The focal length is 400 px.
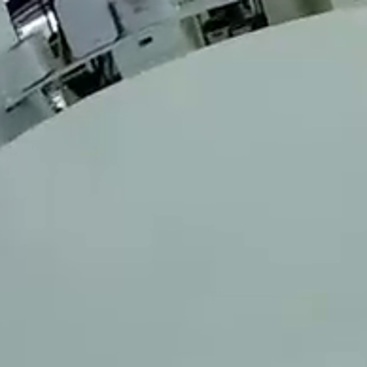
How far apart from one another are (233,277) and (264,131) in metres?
0.174

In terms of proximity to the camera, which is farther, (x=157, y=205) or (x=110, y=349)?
(x=157, y=205)

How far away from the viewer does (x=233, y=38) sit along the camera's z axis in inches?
31.04

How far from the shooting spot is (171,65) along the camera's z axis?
785 mm

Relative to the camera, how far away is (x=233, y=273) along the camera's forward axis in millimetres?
211

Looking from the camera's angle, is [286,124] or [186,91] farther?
[186,91]

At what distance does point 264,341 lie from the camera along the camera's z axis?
0.165 metres

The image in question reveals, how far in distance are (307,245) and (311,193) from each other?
4.7cm

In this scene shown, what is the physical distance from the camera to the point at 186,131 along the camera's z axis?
1.391ft

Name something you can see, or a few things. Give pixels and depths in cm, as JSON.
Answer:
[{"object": "white worktop", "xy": [178, 248], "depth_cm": 25.3}]

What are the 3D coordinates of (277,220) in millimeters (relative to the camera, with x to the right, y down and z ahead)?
(56, 22, 233)

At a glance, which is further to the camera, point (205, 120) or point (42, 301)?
point (205, 120)

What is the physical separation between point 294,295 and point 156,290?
0.086 metres

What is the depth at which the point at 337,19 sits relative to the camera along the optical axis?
2.165 ft

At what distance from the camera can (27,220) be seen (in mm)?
429

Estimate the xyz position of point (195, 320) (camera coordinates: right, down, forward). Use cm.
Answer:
(0.4, 6.8, 19.4)

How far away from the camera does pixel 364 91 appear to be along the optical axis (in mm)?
344

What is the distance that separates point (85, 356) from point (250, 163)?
0.183m
